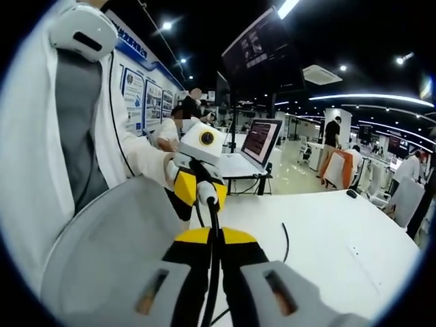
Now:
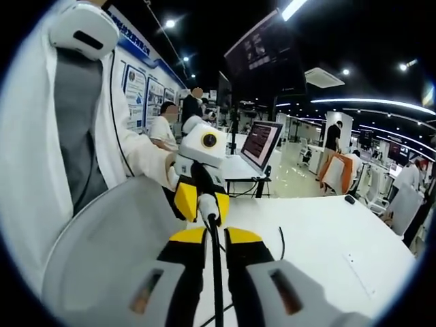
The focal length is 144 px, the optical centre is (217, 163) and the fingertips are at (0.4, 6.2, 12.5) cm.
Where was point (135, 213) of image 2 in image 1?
[137, 213]
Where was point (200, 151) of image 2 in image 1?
[198, 149]
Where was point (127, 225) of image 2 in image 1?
[129, 225]
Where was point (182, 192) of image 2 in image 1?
[181, 179]
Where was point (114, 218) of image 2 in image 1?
[115, 218]
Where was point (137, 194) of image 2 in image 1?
[138, 194]
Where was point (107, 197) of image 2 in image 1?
[108, 197]
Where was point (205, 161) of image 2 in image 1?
[203, 159]
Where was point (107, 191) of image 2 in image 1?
[108, 190]
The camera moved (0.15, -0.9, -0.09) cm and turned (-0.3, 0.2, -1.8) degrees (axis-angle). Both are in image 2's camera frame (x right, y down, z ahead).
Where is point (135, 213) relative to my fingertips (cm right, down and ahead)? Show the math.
In image 1: (137, 213)
Lens distortion: too large to triangulate
Depth by eye ≈ 27.8 cm
Right of the camera ≈ -18.8 cm
Down from the camera ≈ 11.4 cm
From the fingertips = (right, down, depth) - fingertips = (-18.8, 11.4, 27.8) - (0.4, 6.2, 12.5) = (-19.2, 5.2, 15.3) cm
Between the fingers? no
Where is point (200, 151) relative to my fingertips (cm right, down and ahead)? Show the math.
In image 1: (198, 149)
Lens distortion: small
With the camera's turn undone = (198, 149) rotated by (0.3, -0.2, 1.8) degrees = (198, 148)
Parallax in y = 148 - 151 = -3 px, too small to triangulate
Depth by eye ≈ 24.1 cm
Right of the camera = (x - centre x) · depth / focal length = (200 - 217) · 24.1 / 144 = -2.8 cm
Down from the camera = (y - centre y) · depth / focal length = (151 - 163) · 24.1 / 144 = -2.0 cm
From the fingertips = (right, down, depth) - fingertips = (-2.8, -2.0, 24.1) - (0.4, 6.2, 12.5) = (-3.2, -8.2, 11.6) cm
Between the fingers? no
